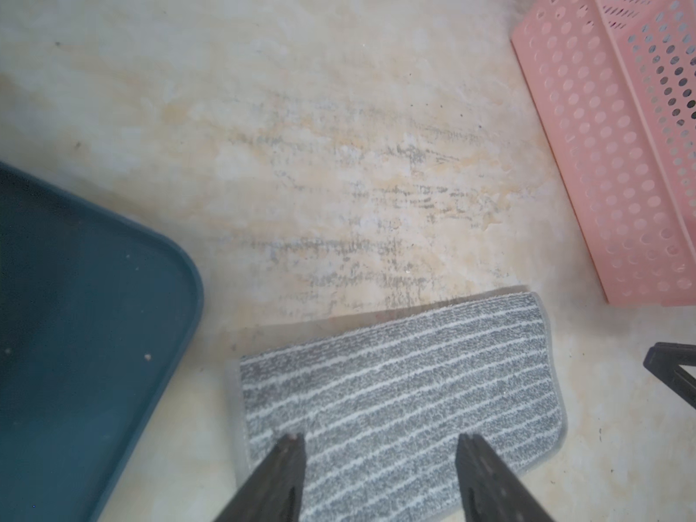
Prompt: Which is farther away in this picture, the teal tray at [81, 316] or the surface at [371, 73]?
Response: the surface at [371, 73]

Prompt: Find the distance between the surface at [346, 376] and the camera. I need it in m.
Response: about 0.184 m

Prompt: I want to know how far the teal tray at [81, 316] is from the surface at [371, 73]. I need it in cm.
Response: about 24.7 cm

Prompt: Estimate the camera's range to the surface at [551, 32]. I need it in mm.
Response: about 288 mm

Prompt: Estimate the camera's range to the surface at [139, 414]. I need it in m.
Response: about 0.148 m

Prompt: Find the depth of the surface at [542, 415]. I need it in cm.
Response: about 23.1 cm

